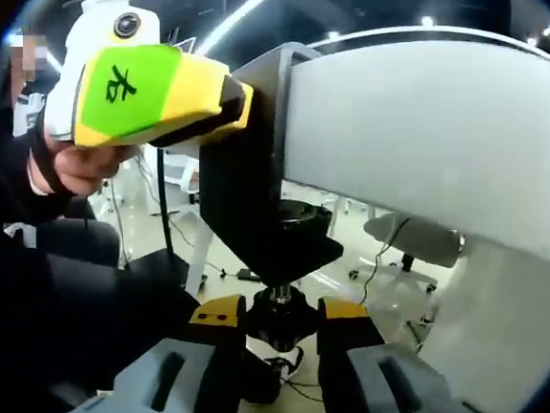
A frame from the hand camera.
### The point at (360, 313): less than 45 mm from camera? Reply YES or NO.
NO

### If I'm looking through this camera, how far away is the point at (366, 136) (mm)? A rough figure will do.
24 mm or so.

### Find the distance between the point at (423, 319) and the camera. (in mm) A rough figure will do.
Estimated at 681 mm.

